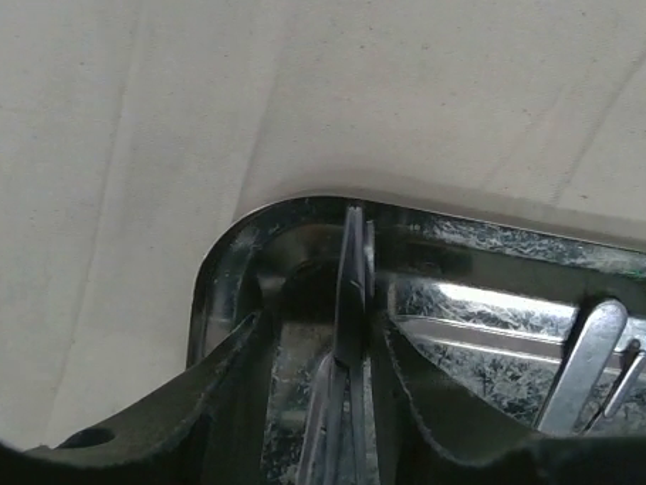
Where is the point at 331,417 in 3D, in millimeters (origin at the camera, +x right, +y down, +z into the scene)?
(3, 52, 166)

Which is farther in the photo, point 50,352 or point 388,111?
point 50,352

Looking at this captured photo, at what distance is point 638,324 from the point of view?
5.84 inches

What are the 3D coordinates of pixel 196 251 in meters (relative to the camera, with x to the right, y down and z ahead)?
(-0.034, 0.002, 0.151)

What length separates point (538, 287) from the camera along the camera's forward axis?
0.479 ft

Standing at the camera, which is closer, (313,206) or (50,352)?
(313,206)

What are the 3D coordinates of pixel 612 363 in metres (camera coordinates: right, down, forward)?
(0.082, 0.035, 0.153)

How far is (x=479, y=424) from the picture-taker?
7.5cm

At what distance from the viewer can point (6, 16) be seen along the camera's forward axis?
0.436 feet

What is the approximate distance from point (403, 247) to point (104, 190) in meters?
0.079

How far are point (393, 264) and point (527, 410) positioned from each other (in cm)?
6.1

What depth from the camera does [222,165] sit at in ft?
0.464

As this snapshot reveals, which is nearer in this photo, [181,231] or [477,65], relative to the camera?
[477,65]

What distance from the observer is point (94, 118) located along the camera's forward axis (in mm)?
140

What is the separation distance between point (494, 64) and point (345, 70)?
0.116ft

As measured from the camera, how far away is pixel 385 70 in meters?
0.130

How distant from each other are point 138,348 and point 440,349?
8.7cm

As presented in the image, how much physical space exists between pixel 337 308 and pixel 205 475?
8.3 centimetres

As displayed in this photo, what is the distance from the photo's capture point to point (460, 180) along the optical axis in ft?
0.453

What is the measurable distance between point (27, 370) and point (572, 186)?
163 mm

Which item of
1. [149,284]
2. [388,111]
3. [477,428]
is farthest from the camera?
[149,284]

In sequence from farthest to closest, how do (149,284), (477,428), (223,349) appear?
1. (149,284)
2. (223,349)
3. (477,428)

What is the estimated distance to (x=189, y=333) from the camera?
0.518 feet
